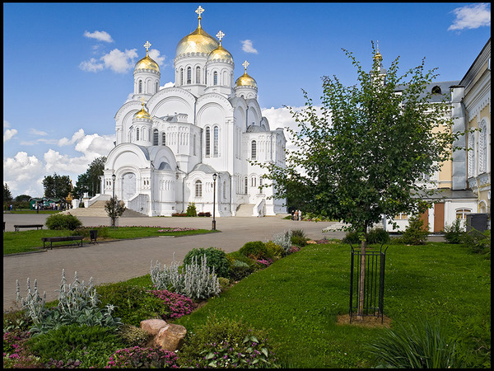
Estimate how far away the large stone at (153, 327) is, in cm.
552.0
